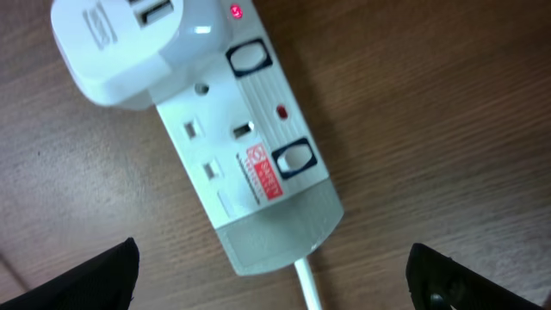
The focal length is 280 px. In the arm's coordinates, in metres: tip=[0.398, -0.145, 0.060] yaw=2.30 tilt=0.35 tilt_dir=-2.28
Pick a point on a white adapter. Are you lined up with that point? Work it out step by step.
White adapter: at (176, 54)
Going straight down, the gripper lands at: (277, 215)
Gap right in the picture ≈ -0.037 m
Gap up in the picture ≈ 0.072 m
Picture right, in the arm's axes = (cos(yaw), sin(yaw)) = (cos(2.30), sin(2.30)) = (-0.666, 0.746)
Picture up, in the arm's axes = (-sin(yaw), cos(yaw)) = (-0.746, -0.666)
Move = gap right × picture right + gap up × picture up = -0.037 × (-0.666, 0.746) + 0.072 × (-0.746, -0.666) = (-0.029, -0.076) m
New position = tip + move = (0.398, -0.145) + (-0.029, -0.076) = (0.369, -0.221) m
Distance to move = √((-0.029)² + (-0.076)²) = 0.081 m
Lined up (within 0.02 m)? 0.081 ≥ 0.02, so no
